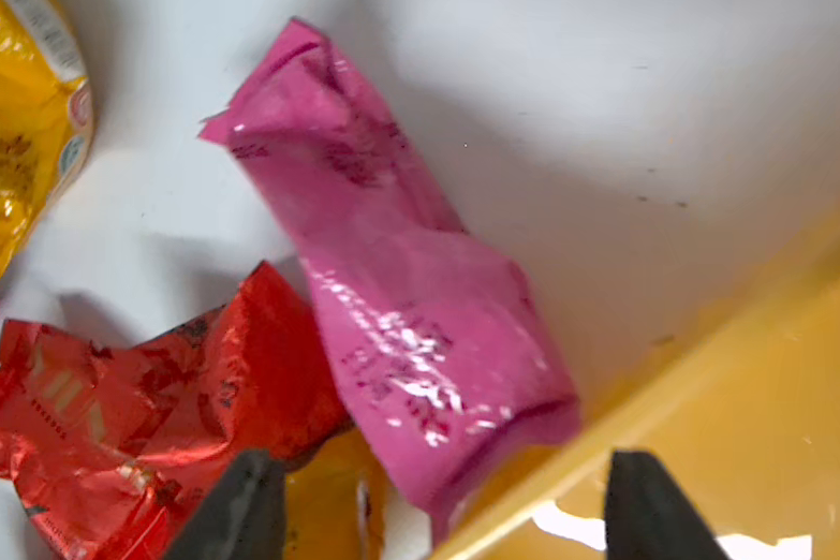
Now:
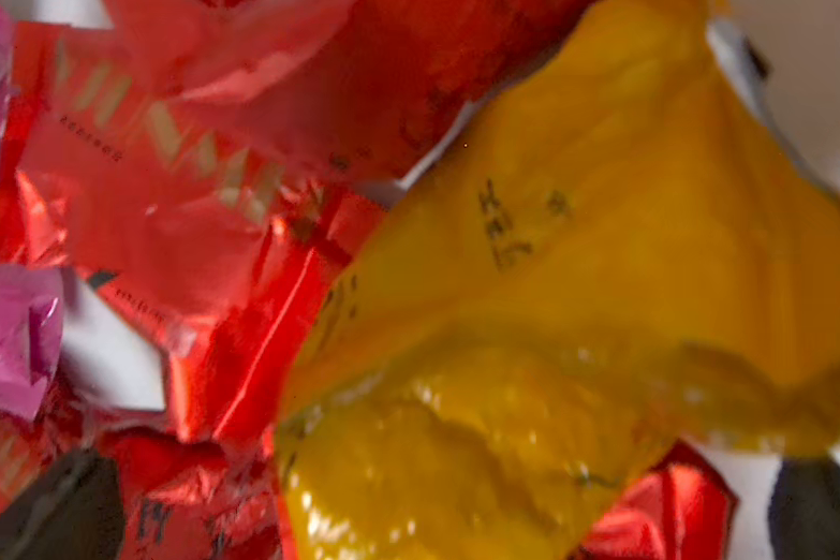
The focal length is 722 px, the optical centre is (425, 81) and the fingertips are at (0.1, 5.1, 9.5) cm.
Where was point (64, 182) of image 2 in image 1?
[25, 443]
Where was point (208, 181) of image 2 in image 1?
[116, 461]
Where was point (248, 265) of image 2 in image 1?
[126, 514]
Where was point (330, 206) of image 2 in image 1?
[181, 485]
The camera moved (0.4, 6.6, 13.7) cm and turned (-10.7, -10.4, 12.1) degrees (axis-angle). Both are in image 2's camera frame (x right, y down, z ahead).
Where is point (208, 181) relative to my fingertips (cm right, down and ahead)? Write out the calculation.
Same point in image 1: (116, 461)
Lens distortion: small, but non-square pixels can throw off triangulation
Estimated depth ≈ 13.1 cm
Right of the camera = (x − centre x) × depth ÷ focal length = (208 − 425) × 13.1 ÷ 722 = -3.9 cm
Down from the camera = (y − centre y) × depth ÷ focal length = (181 − 81) × 13.1 ÷ 722 = 1.8 cm
Offset = (right, down, depth) − fingertips = (-3.9, 1.8, 13.1) − (0.1, 5.1, 9.5) = (-4.0, -3.3, 3.6) cm
Would the fingertips close on that exact spot? no
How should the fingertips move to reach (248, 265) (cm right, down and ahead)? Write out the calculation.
Same point in image 1: (126, 514)
Lens distortion: small, but non-square pixels can throw off triangulation
Estimated depth ≈ 13.1 cm
Right of the camera ≈ -3.2 cm
Down from the camera ≈ 3.1 cm
Offset = (right, down, depth) − fingertips = (-3.2, 3.1, 13.1) − (0.1, 5.1, 9.5) = (-3.3, -2.0, 3.6) cm
Would the fingertips close on that exact spot? no
